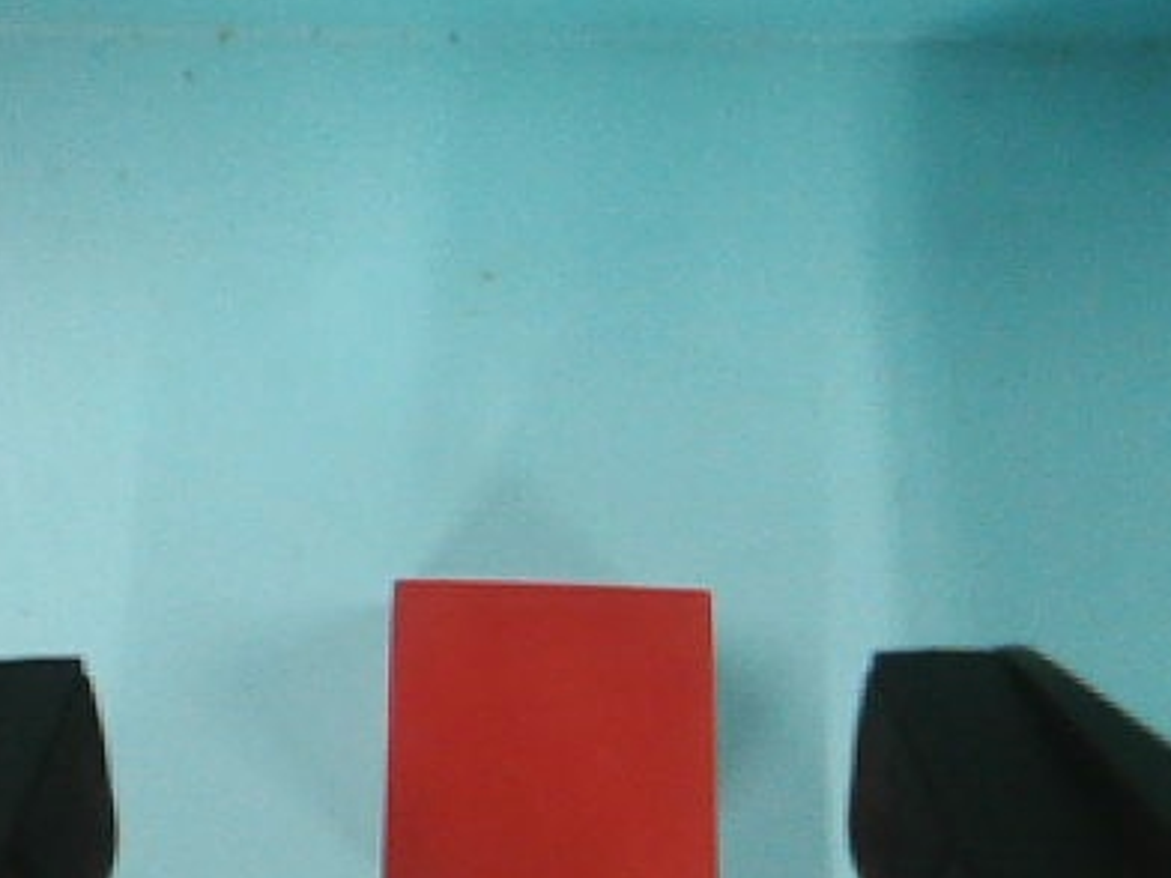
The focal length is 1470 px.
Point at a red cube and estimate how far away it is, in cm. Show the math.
Pixel: (551, 706)
Endpoints: (390, 750), (715, 758)
Apparent size = sqrt((715 - 390)**2 + (758 - 750)**2) = 325 px
Actual size ~ 3.5 cm
Distance = focal length * actual size / apparent size = 1470 * 3.5 / 325 = 15.8 cm
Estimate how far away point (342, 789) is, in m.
0.197
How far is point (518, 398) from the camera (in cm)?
20.9
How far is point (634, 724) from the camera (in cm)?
15.8
